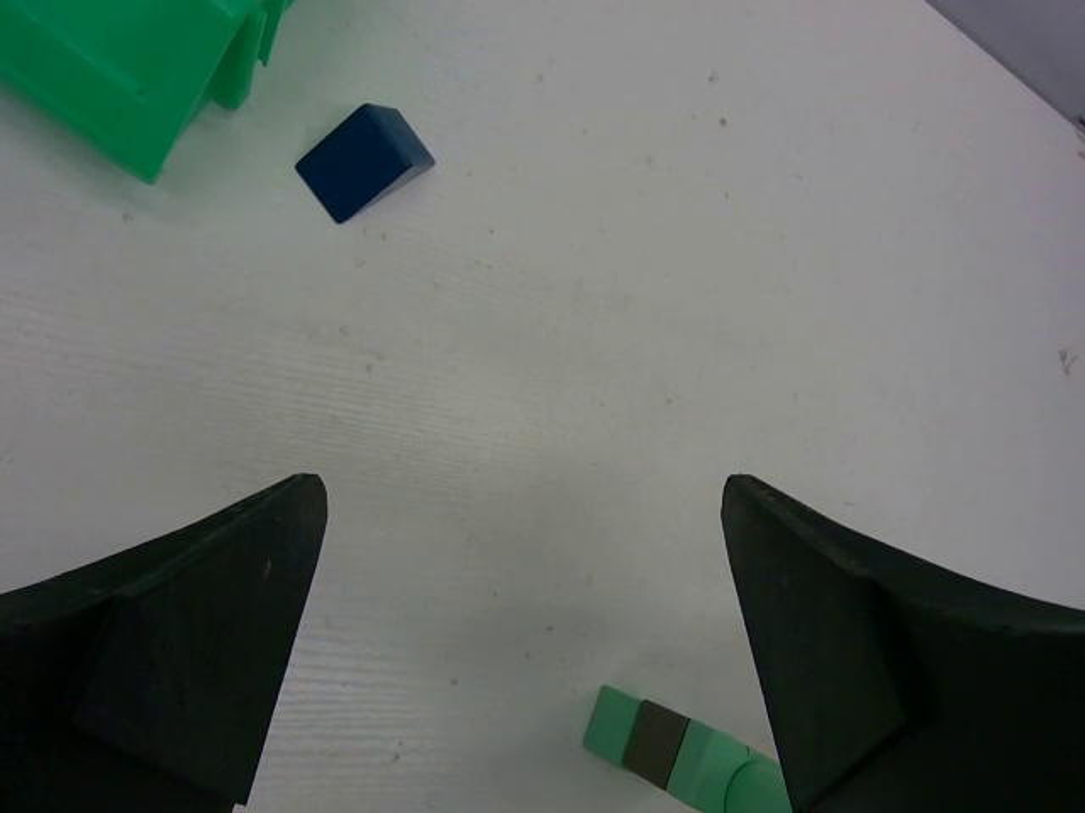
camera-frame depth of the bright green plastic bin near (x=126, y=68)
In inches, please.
Around 7.8 in
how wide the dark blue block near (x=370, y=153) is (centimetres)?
Around 3.0 cm
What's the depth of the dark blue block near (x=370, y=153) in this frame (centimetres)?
Around 26.3 cm
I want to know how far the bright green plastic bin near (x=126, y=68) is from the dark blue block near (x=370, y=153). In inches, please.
Around 3.4 in
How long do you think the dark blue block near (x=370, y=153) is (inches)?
Around 1.9 in
